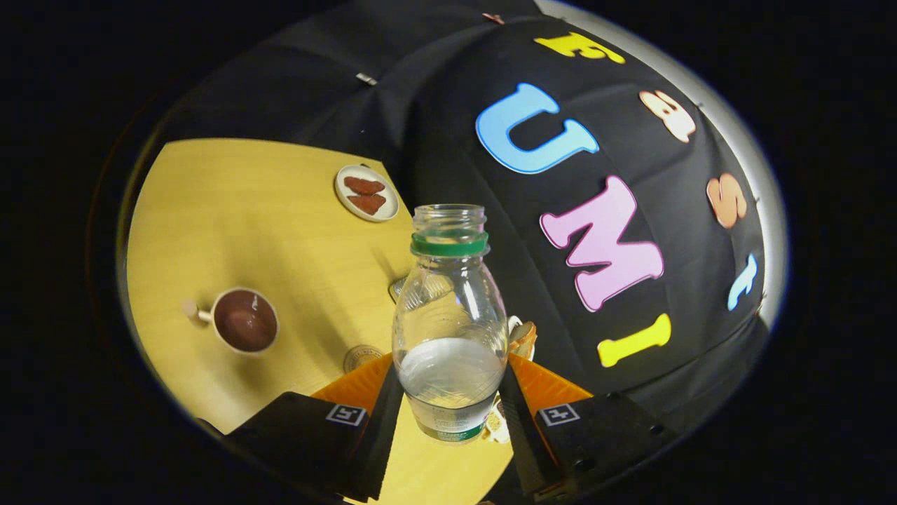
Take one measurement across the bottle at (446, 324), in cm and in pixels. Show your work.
True span ~ 5.3 cm
Edges: (393, 324), (506, 324)
Span in pixels = 506 - 393 = 113 px
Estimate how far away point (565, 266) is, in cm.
60.2
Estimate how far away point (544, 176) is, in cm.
57.0
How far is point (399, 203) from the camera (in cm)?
73.7
